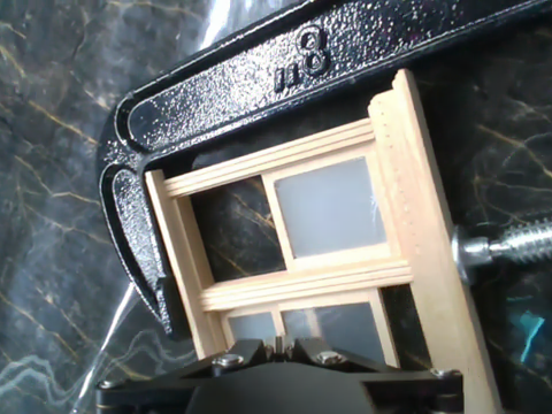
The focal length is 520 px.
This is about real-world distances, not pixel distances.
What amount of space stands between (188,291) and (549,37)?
20.1 centimetres

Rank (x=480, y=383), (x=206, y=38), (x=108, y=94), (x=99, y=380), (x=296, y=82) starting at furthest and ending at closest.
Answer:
(x=99, y=380)
(x=108, y=94)
(x=206, y=38)
(x=296, y=82)
(x=480, y=383)

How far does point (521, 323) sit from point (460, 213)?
51 millimetres

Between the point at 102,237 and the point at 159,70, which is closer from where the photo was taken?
the point at 159,70

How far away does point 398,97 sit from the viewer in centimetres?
20.6

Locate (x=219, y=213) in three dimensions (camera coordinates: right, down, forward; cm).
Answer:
(-3.1, 0.3, 27.9)

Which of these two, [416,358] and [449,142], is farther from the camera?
[416,358]

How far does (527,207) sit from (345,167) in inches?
3.01

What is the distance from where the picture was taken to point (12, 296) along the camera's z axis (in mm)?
380

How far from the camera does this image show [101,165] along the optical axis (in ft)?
0.982

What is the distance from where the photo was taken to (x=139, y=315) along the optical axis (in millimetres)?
320

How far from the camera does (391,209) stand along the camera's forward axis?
0.732ft

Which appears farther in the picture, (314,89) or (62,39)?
(62,39)

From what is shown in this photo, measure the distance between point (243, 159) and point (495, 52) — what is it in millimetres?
119

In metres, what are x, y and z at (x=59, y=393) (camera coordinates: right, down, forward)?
(-0.152, 0.131, 0.371)

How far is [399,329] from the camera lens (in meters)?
0.237

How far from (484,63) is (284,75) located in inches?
3.33

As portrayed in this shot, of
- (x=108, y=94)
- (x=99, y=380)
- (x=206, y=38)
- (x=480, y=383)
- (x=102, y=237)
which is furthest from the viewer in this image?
(x=99, y=380)

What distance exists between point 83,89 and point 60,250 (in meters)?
0.108

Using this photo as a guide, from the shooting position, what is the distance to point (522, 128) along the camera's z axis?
7.92 inches

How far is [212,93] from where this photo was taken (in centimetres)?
25.5

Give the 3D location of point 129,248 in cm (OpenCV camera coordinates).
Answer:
(-8.4, 2.4, 29.9)

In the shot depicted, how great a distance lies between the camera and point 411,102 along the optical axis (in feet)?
0.668
